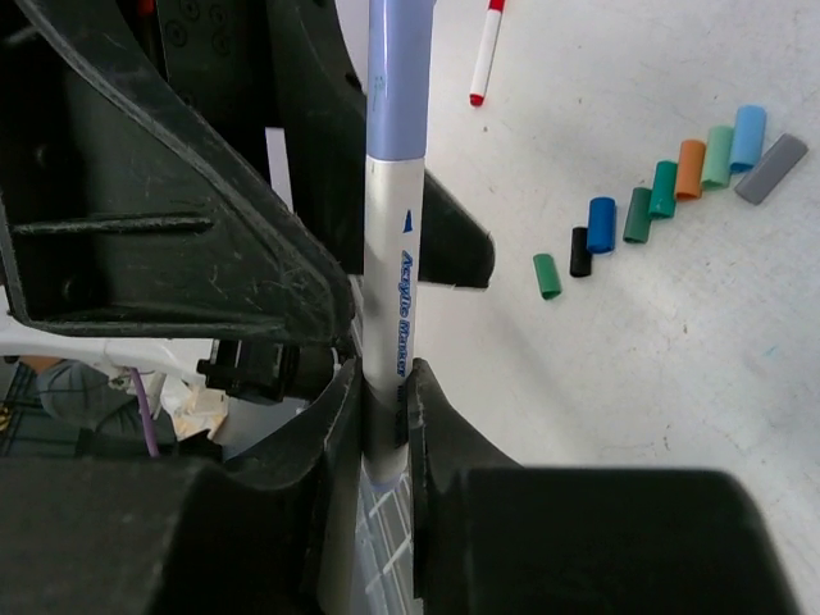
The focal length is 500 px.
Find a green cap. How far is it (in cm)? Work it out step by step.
Position in the image: (636, 231)
Edge pixels: (634, 242), (646, 188)
Span in pixels = sqrt((646 - 634)**2 + (242 - 188)**2) = 55 px
Physical span ~ 3.1 cm
Distance from the camera = focal length * physical span / span in pixels = 500 * 3.1 / 55 = 28.2 cm
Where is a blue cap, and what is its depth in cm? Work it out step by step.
Position in the image: (750, 122)
Edge pixels: (743, 171), (753, 105)
Span in pixels = sqrt((753 - 743)**2 + (171 - 105)**2) = 67 px
Physical span ~ 3.3 cm
Distance from the camera = focal length * physical span / span in pixels = 500 * 3.3 / 67 = 24.6 cm
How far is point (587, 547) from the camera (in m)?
0.031
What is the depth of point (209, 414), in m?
0.918
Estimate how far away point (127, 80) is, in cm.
9.7
